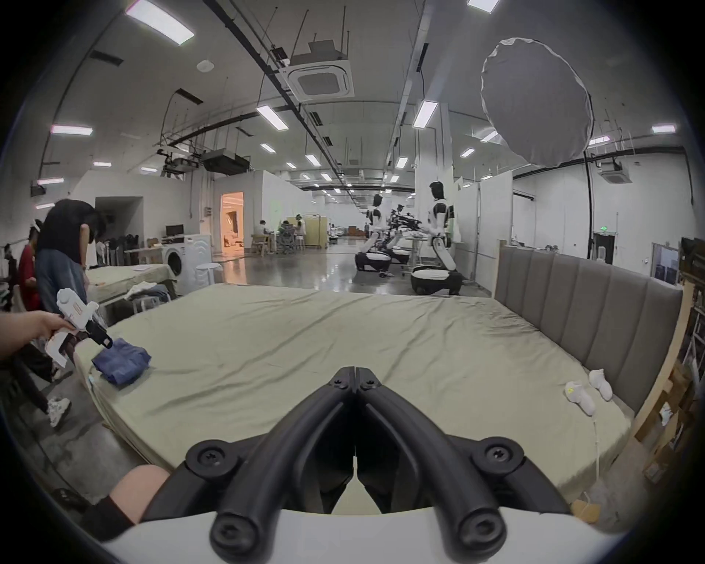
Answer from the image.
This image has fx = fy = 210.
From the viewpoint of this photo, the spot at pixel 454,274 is 257 centimeters away.
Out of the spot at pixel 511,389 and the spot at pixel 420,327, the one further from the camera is the spot at pixel 420,327.
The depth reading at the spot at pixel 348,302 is 107 centimeters.
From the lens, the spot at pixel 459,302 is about 109 centimeters away.
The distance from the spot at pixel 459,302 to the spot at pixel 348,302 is 63 centimeters.
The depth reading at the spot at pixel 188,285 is 232 centimeters.
